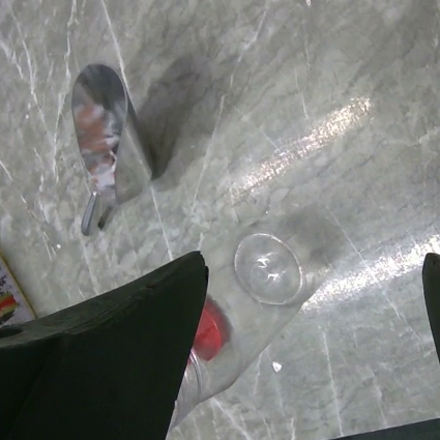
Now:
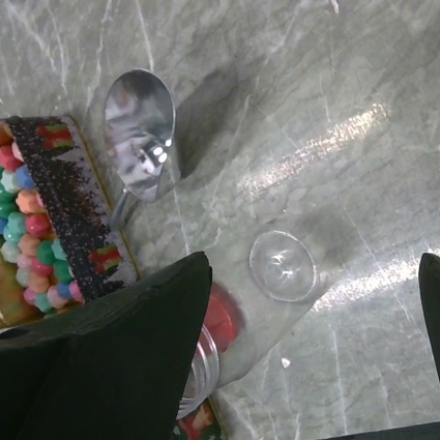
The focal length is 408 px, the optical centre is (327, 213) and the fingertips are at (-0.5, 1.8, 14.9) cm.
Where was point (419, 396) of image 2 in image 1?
[414, 394]
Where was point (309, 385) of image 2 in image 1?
[301, 388]
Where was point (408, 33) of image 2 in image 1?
[383, 23]
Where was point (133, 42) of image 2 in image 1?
[101, 45]
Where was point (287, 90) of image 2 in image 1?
[262, 88]
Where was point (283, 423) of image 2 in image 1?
[278, 428]
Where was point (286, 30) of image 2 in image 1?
[258, 26]
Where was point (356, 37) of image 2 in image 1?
[330, 30]
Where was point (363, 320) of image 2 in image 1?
[353, 320]
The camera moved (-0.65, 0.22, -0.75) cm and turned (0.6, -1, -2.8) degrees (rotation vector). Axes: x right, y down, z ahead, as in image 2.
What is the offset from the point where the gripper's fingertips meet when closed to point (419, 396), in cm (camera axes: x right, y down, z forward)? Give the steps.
Match in image 1: (414, 394)
Lens distortion: small
Corrected for the turn = (414, 394) rotated by (-0.6, 1, 2.8) degrees = (413, 404)
Parallax in y = 404 - 396 = 8 px, too small to triangulate
Depth by eye ~ 28.7 cm
Right of the camera = (x - centre x) * depth / focal length = (419 - 327) * 28.7 / 408 = 6.5 cm
Down from the camera = (y - centre y) * depth / focal length = (396 - 213) * 28.7 / 408 = 12.9 cm
From the fingertips = (right, down, depth) - fingertips = (6.5, 12.9, 28.7) - (-0.5, 1.8, 14.9) = (7.0, 11.1, 13.8) cm
Between the fingers? no
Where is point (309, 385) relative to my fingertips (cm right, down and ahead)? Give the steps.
Match in image 1: (301, 388)
Lens distortion: small, but the point shifts too little to triangulate reliably
Depth by eye ~ 32.7 cm
Right of the camera = (x - centre x) * depth / focal length = (309 - 327) * 32.7 / 408 = -1.4 cm
Down from the camera = (y - centre y) * depth / focal length = (385 - 213) * 32.7 / 408 = 13.8 cm
From the fingertips = (right, down, depth) - fingertips = (-1.4, 13.8, 32.7) - (-0.5, 1.8, 14.9) = (-0.9, 12.0, 17.8) cm
Between the fingers? no
